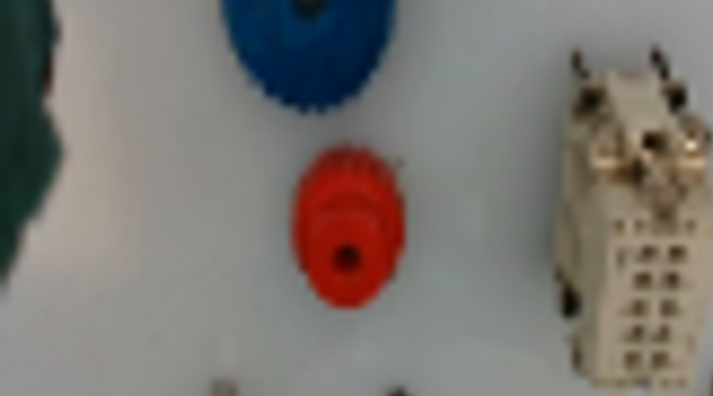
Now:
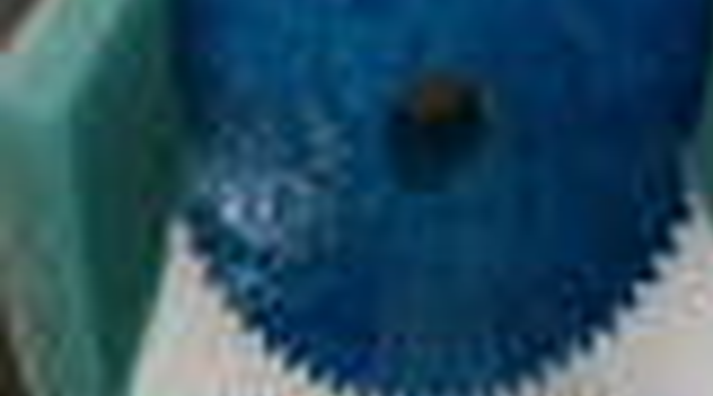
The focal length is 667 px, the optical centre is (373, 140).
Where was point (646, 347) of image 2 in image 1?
out of view
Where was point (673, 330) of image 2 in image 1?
out of view
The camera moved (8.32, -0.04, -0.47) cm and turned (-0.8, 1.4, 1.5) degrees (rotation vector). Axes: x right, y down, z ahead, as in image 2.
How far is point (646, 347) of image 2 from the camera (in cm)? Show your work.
Match in image 1: out of view, so can't triangulate
Estimated depth ≈ 39.1 cm
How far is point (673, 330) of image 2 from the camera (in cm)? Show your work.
Match in image 1: out of view, so can't triangulate
Estimated depth ≈ 38.6 cm
